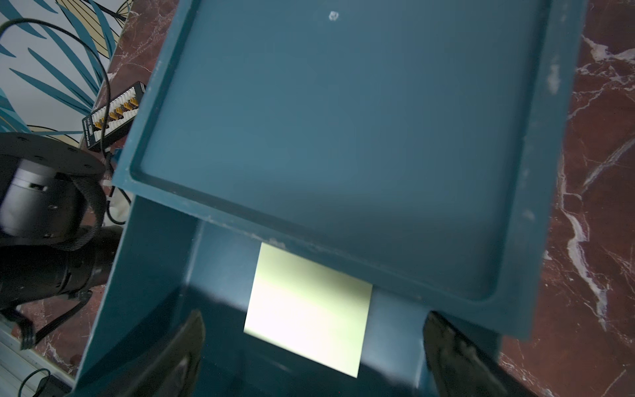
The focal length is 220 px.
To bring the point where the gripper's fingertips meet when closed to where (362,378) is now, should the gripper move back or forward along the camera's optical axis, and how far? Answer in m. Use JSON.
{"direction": "forward", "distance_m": 0.044}

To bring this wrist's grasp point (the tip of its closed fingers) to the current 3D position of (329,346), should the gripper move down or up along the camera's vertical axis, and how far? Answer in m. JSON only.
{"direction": "down", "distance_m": 0.036}

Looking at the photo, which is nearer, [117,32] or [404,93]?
[404,93]

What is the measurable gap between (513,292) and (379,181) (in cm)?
5.5

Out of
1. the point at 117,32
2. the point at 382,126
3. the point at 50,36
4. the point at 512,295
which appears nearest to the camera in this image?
the point at 512,295

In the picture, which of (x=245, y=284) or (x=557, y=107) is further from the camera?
(x=245, y=284)

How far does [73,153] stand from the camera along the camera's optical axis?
0.606 feet

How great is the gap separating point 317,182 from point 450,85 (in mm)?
65

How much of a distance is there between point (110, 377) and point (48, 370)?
0.427 m

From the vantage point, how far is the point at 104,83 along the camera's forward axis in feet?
1.548

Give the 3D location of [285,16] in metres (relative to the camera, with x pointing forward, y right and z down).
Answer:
(0.114, -0.013, -0.085)

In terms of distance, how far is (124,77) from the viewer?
1.505ft

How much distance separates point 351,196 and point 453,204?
0.038m

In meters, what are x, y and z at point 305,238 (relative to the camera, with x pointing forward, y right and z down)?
(0.093, -0.003, 0.017)

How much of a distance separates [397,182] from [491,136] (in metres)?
0.038

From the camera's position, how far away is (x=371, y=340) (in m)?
0.141

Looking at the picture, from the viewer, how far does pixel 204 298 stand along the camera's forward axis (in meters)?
0.171

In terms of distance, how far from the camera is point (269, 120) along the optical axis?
0.107m

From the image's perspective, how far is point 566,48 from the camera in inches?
3.15

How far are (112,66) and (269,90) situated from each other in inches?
22.85

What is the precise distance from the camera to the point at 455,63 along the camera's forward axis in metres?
0.091

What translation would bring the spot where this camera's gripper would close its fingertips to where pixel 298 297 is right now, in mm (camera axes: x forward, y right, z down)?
(50, -9, 12)

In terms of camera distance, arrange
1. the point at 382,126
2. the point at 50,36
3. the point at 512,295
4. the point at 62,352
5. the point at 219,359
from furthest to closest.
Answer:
the point at 50,36 > the point at 62,352 > the point at 219,359 > the point at 382,126 > the point at 512,295

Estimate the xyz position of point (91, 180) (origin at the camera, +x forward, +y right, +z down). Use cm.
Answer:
(17.6, -17.4, -1.1)

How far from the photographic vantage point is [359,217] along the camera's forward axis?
9.0 centimetres

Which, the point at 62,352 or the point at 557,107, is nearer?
the point at 557,107

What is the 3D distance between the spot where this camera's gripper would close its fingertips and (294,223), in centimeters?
4.0
